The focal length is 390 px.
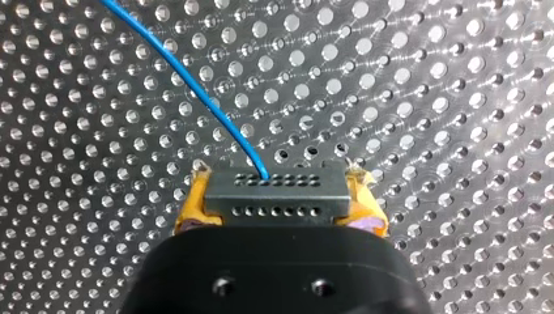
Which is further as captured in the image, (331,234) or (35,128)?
(35,128)

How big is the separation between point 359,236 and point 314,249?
0.037 ft

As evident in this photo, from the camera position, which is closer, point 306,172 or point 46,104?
point 306,172

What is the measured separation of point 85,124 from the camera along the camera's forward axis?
11.34 inches

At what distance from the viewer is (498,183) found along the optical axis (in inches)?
9.52

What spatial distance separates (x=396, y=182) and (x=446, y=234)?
0.157ft

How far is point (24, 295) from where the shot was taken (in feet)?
1.148

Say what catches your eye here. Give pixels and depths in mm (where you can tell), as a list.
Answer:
- blue cable (196, 90)
- dark grey connector (273, 190): 111 mm

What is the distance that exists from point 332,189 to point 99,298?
0.297 metres

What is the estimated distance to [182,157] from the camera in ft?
0.917

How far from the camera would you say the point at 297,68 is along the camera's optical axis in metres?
0.244

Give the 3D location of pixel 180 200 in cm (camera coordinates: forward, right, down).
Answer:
(28.9, -7.2, 2.4)

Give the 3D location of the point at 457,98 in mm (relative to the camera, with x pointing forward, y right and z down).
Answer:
(231, 105, -40)

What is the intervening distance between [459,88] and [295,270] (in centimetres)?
19.5

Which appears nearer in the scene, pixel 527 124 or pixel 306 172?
pixel 306 172

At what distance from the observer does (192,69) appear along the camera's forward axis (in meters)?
0.257

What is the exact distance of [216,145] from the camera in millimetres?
271

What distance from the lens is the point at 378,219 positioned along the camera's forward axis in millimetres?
110
